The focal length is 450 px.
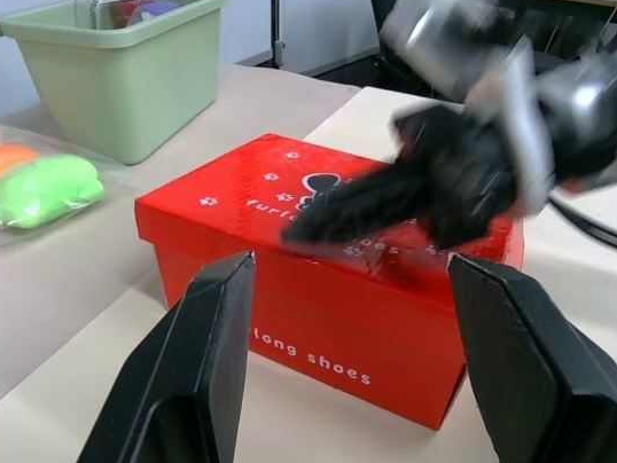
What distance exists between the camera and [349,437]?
0.240 metres

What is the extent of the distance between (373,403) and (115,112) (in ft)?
1.221

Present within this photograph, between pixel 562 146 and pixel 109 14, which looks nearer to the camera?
pixel 562 146

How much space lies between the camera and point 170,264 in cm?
28.0

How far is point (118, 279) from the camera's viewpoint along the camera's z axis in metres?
0.342

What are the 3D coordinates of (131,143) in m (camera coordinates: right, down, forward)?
(-0.187, -0.092, 0.476)

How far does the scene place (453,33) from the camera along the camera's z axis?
8.19 inches

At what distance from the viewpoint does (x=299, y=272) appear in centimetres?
23.0

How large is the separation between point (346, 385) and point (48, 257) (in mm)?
261

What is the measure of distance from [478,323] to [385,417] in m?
0.188

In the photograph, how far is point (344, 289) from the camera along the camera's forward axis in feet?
0.728

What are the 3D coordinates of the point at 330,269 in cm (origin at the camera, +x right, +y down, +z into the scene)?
(1.1, 1.9, 22.0)

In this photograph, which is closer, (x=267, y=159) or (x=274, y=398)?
(x=274, y=398)

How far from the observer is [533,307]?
0.070 meters

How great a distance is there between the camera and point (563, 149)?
0.199 meters

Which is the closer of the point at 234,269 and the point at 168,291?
the point at 234,269

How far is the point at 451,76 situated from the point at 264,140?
0.585 feet

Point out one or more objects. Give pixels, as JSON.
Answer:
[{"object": "box", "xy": [327, 332]}]
